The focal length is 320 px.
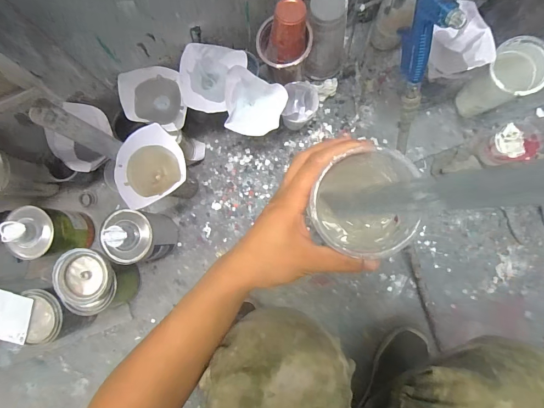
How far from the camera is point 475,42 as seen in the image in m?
0.55

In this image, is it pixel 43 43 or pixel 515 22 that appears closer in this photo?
pixel 43 43

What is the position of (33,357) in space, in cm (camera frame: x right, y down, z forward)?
(-52.8, 33.9, 64.3)

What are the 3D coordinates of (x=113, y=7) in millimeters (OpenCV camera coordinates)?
(-214, -260, 430)

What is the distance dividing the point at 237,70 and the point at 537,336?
76.7 centimetres

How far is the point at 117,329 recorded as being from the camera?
2.179 feet

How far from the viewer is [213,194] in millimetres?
697

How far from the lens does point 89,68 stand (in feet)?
1.68

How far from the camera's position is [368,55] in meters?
0.70

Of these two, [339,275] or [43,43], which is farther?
[339,275]

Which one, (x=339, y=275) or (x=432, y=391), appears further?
(x=339, y=275)

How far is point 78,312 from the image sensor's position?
0.53m

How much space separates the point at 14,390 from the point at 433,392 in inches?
32.71

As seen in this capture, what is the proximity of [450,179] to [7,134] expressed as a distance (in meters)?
0.69

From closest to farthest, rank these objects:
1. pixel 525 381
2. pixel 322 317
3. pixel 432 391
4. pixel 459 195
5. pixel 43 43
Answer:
pixel 459 195
pixel 525 381
pixel 432 391
pixel 43 43
pixel 322 317

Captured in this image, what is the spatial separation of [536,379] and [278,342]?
0.22 m

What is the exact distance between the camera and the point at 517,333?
646mm

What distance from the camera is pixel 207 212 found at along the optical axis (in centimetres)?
69.3

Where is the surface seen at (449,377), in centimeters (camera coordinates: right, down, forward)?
(17.6, 17.3, 31.6)

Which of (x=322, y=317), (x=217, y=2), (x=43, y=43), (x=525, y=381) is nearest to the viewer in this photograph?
(x=525, y=381)

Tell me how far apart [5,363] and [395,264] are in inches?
35.15

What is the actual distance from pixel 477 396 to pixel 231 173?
55.4 centimetres

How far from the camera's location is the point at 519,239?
2.216 ft
